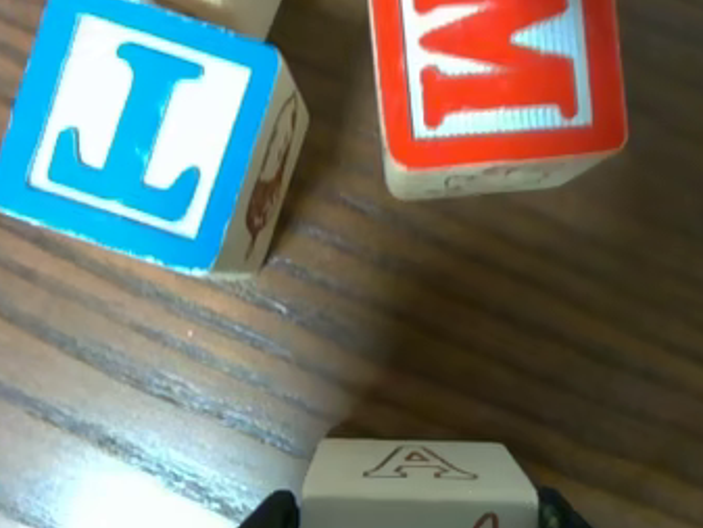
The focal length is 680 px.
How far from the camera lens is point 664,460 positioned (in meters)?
0.111

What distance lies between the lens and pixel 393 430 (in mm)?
113

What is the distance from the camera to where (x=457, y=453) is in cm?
10.2

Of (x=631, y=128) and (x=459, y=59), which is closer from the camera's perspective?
(x=459, y=59)

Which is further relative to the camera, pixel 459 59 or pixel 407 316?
pixel 407 316

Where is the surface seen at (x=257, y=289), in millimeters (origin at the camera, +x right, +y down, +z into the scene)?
(-16, 4, 115)

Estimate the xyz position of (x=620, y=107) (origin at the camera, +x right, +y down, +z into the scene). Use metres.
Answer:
(0.033, -0.019, 0.083)

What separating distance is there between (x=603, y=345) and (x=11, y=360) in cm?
10.0

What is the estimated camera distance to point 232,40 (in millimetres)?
86

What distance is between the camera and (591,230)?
113 millimetres

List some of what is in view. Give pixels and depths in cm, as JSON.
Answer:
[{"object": "blue-lettered block", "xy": [147, 128], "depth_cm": 8.5}]

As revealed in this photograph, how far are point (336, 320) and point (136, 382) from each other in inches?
1.39

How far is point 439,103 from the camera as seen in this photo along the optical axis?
0.276 feet

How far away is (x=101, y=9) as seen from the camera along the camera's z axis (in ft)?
0.283

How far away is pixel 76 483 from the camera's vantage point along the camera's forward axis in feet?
0.381

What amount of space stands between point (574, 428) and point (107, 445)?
79 mm

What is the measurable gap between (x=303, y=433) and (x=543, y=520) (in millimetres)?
47
